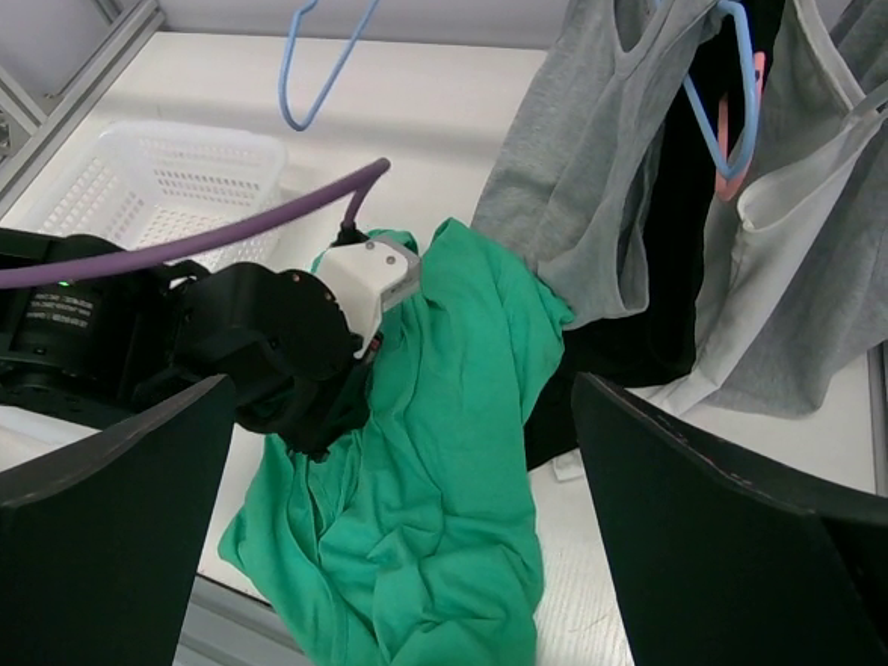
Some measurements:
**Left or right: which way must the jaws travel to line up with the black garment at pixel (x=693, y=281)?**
My answer: right.

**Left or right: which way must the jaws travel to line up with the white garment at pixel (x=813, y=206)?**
My answer: right.

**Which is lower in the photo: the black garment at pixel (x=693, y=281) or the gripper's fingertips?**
In the photo, the gripper's fingertips appear lower than the black garment at pixel (x=693, y=281).

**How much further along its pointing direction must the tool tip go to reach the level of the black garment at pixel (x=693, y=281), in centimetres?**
17.9 cm forward.

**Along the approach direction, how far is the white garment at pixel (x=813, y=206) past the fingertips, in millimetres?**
About 168 mm, forward only.

